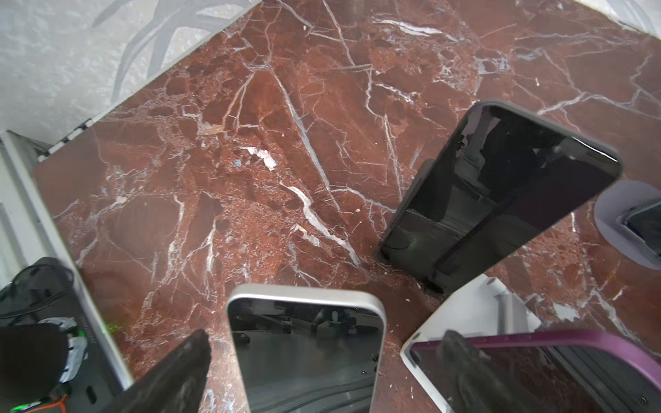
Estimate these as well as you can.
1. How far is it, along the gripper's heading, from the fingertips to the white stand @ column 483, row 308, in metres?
0.092 metres.
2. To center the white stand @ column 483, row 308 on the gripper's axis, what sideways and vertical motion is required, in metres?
0.154 metres to the right; 0.090 metres down.
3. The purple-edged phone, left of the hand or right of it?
Right.
